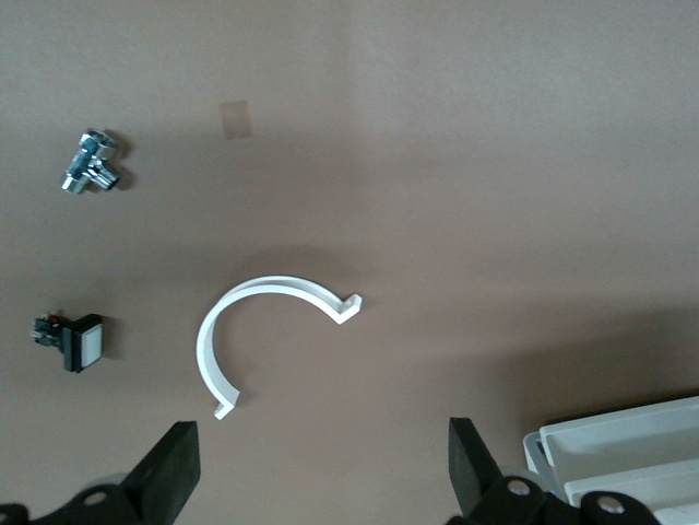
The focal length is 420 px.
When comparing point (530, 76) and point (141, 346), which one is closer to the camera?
point (530, 76)

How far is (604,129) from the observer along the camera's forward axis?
0.352 m

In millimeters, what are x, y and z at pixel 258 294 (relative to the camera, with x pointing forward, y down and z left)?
(414, 27, 92)

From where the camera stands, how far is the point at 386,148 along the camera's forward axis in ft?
1.186

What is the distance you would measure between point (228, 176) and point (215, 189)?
1.7cm

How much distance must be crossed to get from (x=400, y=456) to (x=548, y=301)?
24.0 cm

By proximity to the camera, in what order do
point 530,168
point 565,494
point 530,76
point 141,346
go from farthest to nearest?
point 141,346 > point 565,494 > point 530,168 > point 530,76

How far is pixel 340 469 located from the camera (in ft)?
1.615

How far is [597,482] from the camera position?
0.383 m

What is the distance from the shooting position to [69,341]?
40.1cm

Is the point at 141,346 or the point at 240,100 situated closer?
the point at 240,100

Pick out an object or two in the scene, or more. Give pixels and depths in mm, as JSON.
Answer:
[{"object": "white curved clip", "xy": [208, 346], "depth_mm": 426}]

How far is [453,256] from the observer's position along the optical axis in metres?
0.395

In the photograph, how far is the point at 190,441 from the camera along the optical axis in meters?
0.144

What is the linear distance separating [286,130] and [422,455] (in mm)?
378

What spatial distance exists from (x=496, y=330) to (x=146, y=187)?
35.8cm

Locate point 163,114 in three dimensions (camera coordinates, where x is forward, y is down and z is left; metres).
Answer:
(0.355, -0.129, 0.160)

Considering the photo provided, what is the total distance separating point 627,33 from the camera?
0.327 meters
